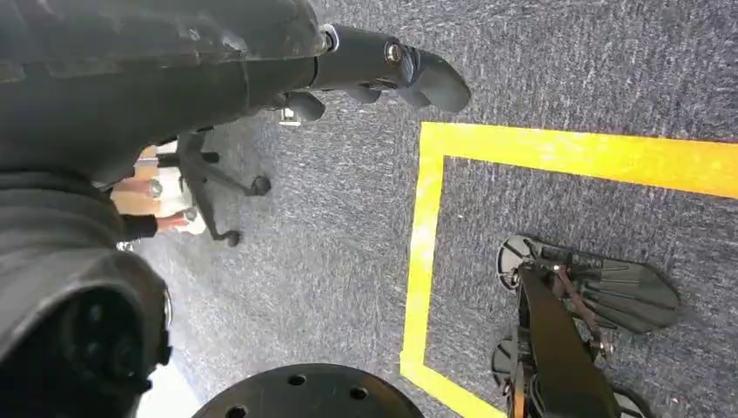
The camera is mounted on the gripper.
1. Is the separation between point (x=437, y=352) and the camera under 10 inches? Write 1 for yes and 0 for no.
0
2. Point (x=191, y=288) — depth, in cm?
roughly 183.7 centimetres
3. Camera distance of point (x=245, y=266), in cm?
roughly 139.7 centimetres
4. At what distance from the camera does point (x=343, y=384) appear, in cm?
roughly 19.0 centimetres
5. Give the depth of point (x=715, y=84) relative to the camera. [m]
roughly 0.442 metres
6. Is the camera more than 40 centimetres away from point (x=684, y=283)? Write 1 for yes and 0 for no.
1
